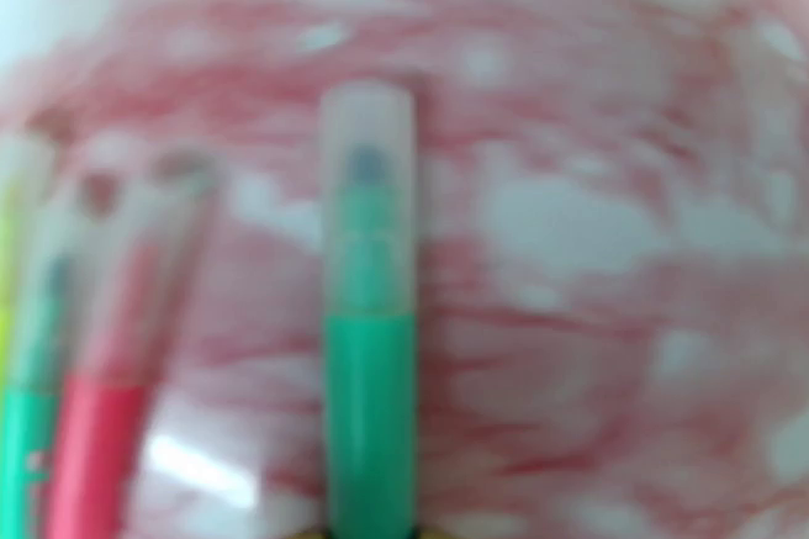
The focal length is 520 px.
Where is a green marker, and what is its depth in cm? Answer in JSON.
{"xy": [40, 350], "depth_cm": 8.4}
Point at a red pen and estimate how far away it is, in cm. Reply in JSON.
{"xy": [149, 230], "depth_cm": 9.0}
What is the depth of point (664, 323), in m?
0.089
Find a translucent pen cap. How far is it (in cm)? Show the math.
Location: (368, 116)
Opposite edges: (324, 198), (414, 198)
Size in pixels = 414 - 324 = 90 px
Actual size ≈ 1.4 cm
Distance = focal length × actual size / size in pixels = 520 × 1.4 / 90 = 8.1 cm
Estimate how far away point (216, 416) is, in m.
0.093
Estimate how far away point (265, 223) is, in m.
0.089
